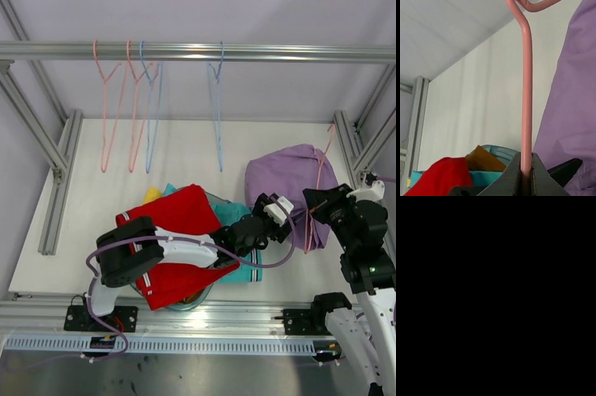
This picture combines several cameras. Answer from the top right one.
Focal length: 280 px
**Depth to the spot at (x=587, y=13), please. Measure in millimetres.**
310 mm.

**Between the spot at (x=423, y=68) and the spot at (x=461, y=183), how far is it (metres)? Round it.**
0.66 m.

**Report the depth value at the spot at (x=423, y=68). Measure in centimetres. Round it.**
99 cm.

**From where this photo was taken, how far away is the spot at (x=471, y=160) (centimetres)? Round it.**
47 cm.

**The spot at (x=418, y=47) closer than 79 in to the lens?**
Yep.

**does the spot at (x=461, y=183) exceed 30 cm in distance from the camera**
Yep.

